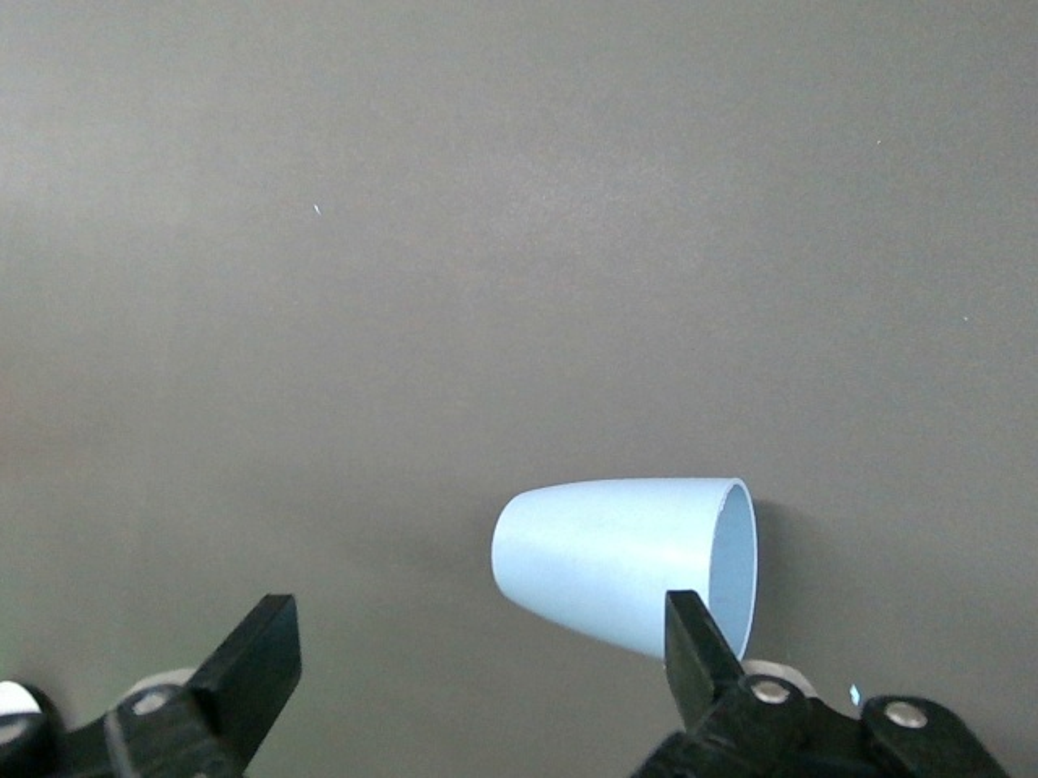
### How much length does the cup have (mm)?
approximately 116 mm

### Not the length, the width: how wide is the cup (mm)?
approximately 70 mm

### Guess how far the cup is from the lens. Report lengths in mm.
approximately 259 mm

